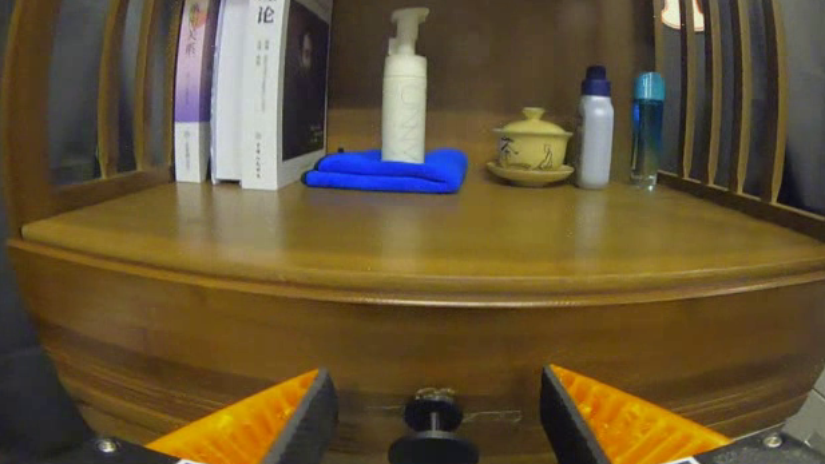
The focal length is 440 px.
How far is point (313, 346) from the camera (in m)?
0.172
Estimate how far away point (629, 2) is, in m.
0.479
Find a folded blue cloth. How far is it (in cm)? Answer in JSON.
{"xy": [388, 170], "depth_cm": 37.6}
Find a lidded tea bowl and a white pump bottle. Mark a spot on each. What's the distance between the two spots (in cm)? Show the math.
Lidded tea bowl: at (531, 145), depth ≈ 40.0 cm
White pump bottle: at (404, 91), depth ≈ 40.5 cm
Gap in the image plane ≈ 13.3 cm
Depth gap = 40.5 − 40.0 = 0.5 cm
Straight-line distance = √(gap in the image plane² + depth gap²) = √(13.3² + 0.5²) = 13.3 cm
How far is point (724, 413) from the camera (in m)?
0.178
